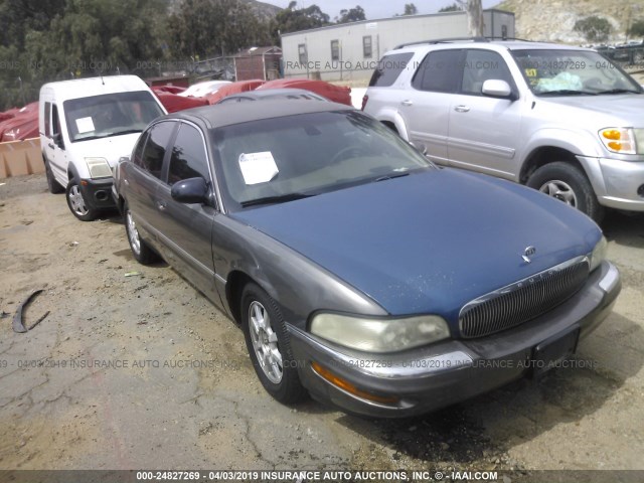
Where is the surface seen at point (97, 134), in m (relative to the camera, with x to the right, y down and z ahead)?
(-3.20, -1.52, 8.06)

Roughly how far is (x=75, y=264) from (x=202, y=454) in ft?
13.4

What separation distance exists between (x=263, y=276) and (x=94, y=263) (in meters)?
3.94

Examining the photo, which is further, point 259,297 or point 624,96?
point 624,96

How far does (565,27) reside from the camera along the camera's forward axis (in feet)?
245

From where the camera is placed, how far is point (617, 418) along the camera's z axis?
2914mm

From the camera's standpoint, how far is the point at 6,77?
29172mm

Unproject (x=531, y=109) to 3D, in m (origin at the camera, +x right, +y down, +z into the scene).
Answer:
(2.07, -1.31, 5.60)

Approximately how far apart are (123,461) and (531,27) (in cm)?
8574

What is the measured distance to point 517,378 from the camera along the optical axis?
269 centimetres

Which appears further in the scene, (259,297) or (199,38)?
(199,38)

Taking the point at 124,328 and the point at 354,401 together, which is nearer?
the point at 354,401

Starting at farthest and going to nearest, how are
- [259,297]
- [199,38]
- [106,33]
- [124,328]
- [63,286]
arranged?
[199,38] > [106,33] > [63,286] > [124,328] > [259,297]

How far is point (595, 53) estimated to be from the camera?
21.4 feet

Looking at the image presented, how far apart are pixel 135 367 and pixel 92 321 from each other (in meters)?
1.08

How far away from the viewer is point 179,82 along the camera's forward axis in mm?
23156

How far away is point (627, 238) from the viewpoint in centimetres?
538

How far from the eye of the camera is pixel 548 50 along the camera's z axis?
20.4ft

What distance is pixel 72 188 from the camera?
7941mm

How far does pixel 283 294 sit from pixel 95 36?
36032mm

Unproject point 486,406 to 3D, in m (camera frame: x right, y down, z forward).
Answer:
(0.90, 0.90, 3.09)

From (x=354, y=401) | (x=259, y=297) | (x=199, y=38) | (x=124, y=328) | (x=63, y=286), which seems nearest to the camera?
(x=354, y=401)

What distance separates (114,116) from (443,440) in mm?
7145
